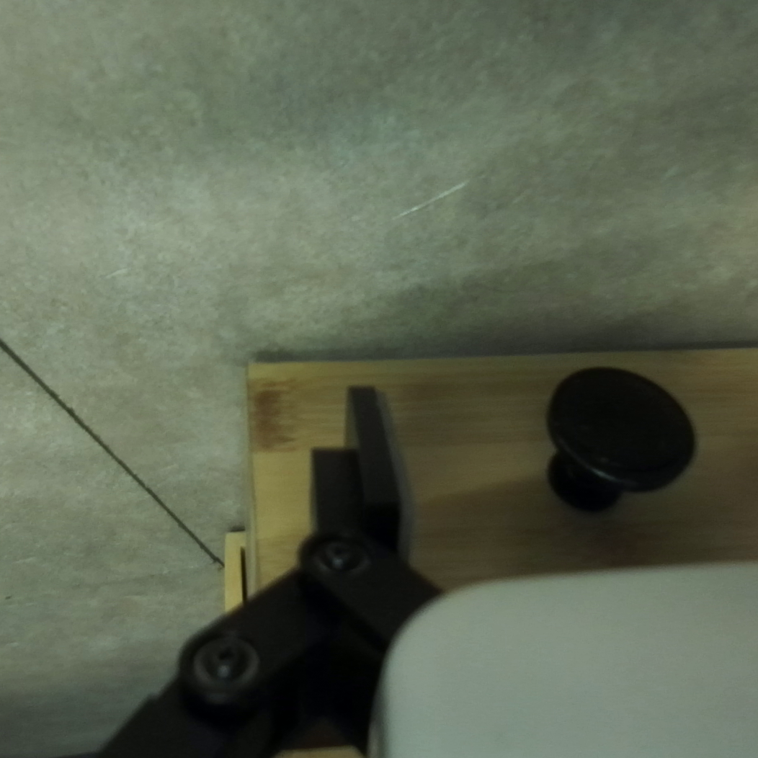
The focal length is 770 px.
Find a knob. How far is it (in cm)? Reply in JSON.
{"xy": [621, 429], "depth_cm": 16.2}
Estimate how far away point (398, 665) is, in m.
0.076
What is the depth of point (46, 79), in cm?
13.7
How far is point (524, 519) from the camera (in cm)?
17.4
